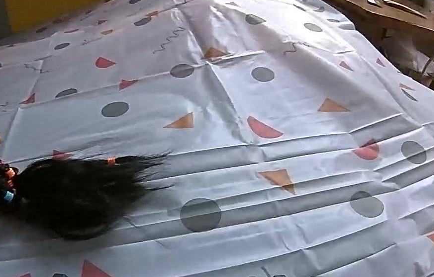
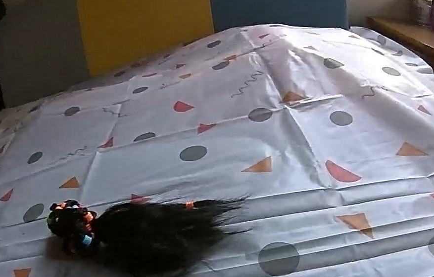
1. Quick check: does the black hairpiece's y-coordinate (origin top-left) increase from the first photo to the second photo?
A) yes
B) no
A
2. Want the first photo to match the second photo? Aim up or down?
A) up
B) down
A
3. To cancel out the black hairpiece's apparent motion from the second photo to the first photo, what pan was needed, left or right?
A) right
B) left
B
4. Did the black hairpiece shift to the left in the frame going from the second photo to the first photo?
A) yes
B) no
A
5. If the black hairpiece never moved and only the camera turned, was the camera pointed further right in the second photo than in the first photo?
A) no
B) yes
A
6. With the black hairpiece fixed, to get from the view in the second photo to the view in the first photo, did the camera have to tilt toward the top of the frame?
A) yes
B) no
B
